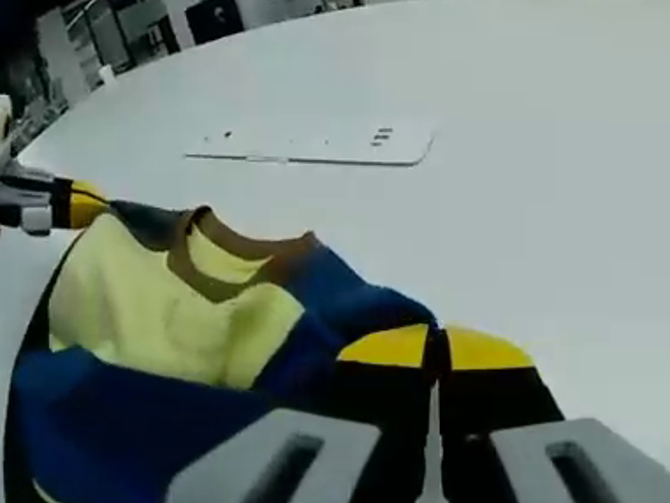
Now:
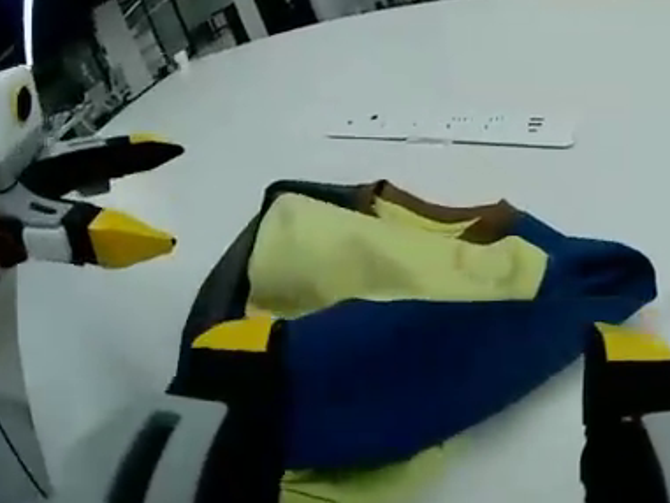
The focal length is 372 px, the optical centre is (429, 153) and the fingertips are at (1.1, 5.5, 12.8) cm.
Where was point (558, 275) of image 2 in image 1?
[316, 335]
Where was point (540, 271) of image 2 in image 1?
[283, 334]
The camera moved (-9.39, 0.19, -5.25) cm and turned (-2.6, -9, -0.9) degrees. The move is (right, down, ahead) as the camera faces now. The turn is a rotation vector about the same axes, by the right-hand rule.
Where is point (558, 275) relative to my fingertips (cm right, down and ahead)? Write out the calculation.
In image 1: (316, 335)
Lens distortion: too large to triangulate
Estimated depth ≈ 18.0 cm
Right of the camera ≈ 6.8 cm
Down from the camera ≈ 6.4 cm
From the fingertips = (right, down, depth) − fingertips = (6.8, 6.4, 18.0) − (1.1, 5.5, 12.8) = (5.7, 0.9, 5.2) cm
Would closing now pinch that exact spot? no
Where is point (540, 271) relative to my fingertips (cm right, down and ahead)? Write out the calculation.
In image 1: (283, 334)
Lens distortion: too large to triangulate
Estimated depth ≈ 17.7 cm
Right of the camera ≈ 5.7 cm
Down from the camera ≈ 6.0 cm
From the fingertips = (right, down, depth) − fingertips = (5.7, 6.0, 17.7) − (1.1, 5.5, 12.8) = (4.6, 0.5, 4.9) cm
Would closing now pinch that exact spot? no
